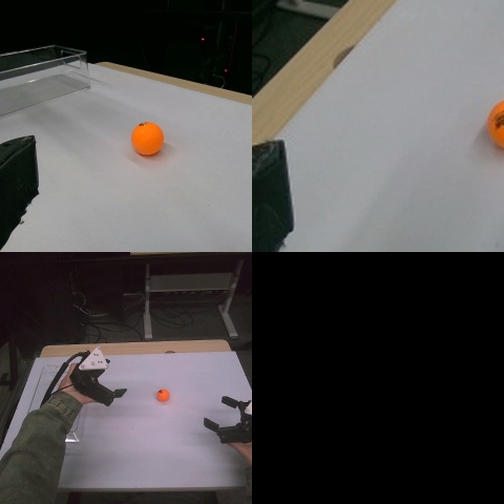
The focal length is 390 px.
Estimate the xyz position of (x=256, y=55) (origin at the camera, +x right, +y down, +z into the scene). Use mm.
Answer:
(-511, -304, 1813)

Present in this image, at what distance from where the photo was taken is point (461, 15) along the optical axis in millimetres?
441

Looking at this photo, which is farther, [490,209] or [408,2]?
[408,2]

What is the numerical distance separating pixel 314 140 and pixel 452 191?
151mm

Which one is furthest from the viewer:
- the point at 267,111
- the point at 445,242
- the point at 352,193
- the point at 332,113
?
the point at 267,111

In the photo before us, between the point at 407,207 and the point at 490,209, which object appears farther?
the point at 407,207

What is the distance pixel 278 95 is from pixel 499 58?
261 mm

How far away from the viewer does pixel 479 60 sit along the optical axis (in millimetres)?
388

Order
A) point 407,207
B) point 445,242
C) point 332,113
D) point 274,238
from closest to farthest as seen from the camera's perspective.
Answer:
point 274,238 < point 445,242 < point 407,207 < point 332,113

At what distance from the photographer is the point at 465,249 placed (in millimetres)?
278

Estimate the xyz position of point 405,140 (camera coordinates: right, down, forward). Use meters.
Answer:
(0.026, 0.013, 0.358)

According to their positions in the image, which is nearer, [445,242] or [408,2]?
[445,242]

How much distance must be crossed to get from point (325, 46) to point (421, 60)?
6.19 inches

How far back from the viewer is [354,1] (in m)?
0.570

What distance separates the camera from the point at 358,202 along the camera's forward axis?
0.335 m

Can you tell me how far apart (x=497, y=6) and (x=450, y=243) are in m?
0.277

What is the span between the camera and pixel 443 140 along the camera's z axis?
1.128 ft

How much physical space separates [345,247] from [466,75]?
195 millimetres

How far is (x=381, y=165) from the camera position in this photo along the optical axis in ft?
1.150

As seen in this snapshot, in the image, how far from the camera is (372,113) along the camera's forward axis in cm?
39.3

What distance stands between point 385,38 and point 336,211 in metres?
0.214

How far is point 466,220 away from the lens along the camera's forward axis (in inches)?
11.46

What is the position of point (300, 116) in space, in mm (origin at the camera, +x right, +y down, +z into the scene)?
(-77, -9, 422)
